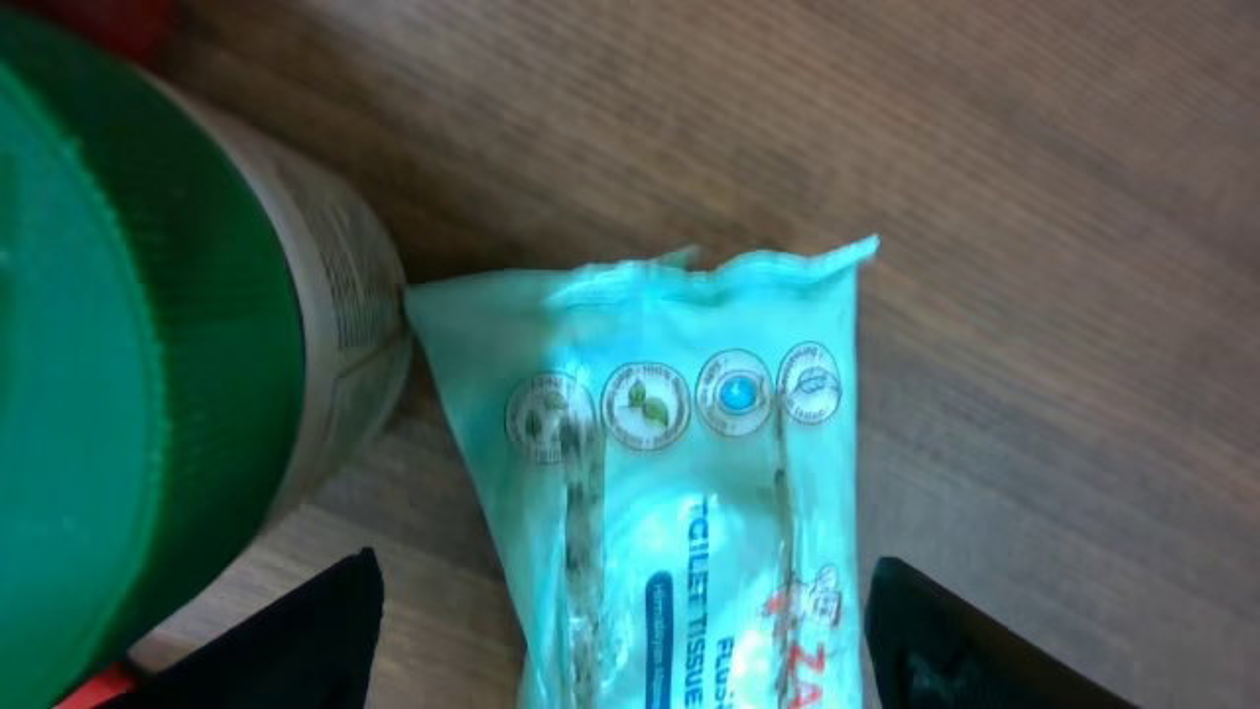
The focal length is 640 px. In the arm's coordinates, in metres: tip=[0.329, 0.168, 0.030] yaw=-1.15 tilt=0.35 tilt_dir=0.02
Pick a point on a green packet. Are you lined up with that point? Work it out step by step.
Green packet: pixel (650, 381)
Going straight down, the gripper lands at: (614, 556)
Offset right in the image ≈ 0.006 m
Offset up in the image ≈ 0.028 m
Image right, in the arm's axes = (cos(yaw), sin(yaw)) = (cos(-1.15), sin(-1.15)) = (0.408, -0.913)
Image up, in the arm's axes = (-sin(yaw), cos(yaw)) = (0.913, 0.408)
Move = offset right * image right + offset up * image up = 0.006 * (0.408, -0.913) + 0.028 * (0.913, 0.408) = (0.028, 0.006) m
New position = tip + move = (0.329, 0.168) + (0.028, 0.006) = (0.357, 0.174) m
Length of the move = sqrt(0.028^2 + 0.006^2) = 0.029 m
Lined up (within 0.02 m)? 0.029 >= 0.02, so no
